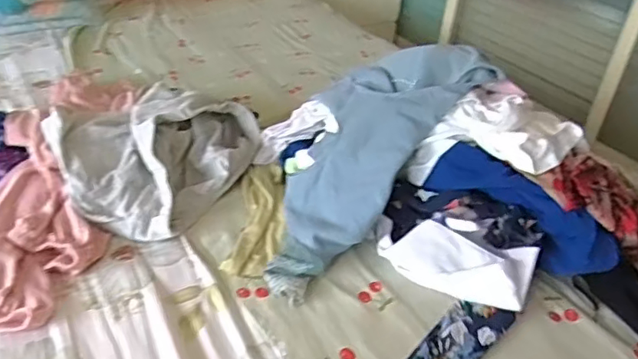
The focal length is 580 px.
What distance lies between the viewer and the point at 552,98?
211.6 centimetres

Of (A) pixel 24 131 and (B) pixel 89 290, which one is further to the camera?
(A) pixel 24 131

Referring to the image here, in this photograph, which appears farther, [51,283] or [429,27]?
[429,27]

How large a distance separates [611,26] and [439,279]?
1356 millimetres

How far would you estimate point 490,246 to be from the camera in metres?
0.824

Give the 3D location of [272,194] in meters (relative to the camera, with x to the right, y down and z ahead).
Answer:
(-0.076, 0.024, 0.947)

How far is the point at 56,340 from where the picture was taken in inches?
27.11

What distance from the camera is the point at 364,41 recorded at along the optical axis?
1677mm

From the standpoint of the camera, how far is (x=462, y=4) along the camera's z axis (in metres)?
2.445

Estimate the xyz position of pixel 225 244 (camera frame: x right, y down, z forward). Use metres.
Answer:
(-0.136, 0.095, 0.848)

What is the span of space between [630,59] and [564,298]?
1.244m

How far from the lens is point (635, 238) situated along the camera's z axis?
801 mm

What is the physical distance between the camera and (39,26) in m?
1.484

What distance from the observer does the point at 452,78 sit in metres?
0.925

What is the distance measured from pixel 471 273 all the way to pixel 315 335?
0.235 metres

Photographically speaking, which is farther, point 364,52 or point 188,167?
point 364,52

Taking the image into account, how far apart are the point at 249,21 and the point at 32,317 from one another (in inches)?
47.87

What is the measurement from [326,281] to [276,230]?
124mm

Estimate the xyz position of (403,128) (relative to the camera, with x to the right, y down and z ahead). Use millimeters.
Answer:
(128, -77, 875)

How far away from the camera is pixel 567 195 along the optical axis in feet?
2.504

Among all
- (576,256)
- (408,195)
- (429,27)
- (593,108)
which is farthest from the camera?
(429,27)

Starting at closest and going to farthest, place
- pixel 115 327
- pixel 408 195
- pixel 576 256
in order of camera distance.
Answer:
1. pixel 115 327
2. pixel 576 256
3. pixel 408 195

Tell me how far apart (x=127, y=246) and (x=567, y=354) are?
613 millimetres
